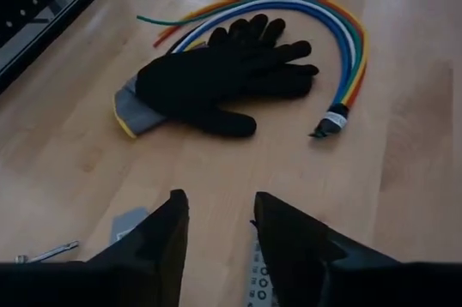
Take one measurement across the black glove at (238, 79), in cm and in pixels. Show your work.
Physical size ≈ 16.3 cm
Endpoints: (165, 116), (309, 44)
Size in the image = √((309 - 165)² + (116 - 44)²) = 161 px
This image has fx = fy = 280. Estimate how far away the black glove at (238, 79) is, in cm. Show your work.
Distance from the camera = focal length · physical size / size in the image = 280 · 16.3 / 161 = 28.3 cm
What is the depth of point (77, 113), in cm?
36.0
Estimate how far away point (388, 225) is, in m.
0.200
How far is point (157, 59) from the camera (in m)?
0.309
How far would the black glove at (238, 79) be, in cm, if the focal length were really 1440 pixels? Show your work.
Distance from the camera = focal length · physical size / size in the image = 1440 · 16.3 / 161 = 145.8 cm
